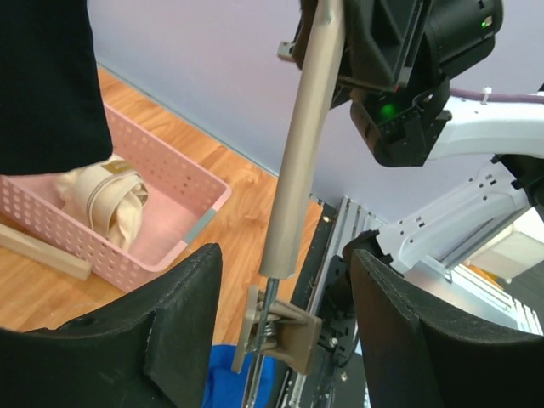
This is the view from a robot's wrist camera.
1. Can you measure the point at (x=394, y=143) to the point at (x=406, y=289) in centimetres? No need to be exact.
around 25 cm
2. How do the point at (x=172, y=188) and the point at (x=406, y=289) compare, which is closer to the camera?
the point at (x=406, y=289)
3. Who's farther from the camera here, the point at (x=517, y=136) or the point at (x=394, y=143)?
the point at (x=517, y=136)
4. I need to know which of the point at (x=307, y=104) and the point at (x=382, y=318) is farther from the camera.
the point at (x=307, y=104)
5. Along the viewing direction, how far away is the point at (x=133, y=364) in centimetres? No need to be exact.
around 7 cm
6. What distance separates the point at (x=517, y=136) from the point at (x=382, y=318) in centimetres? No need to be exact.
around 37 cm
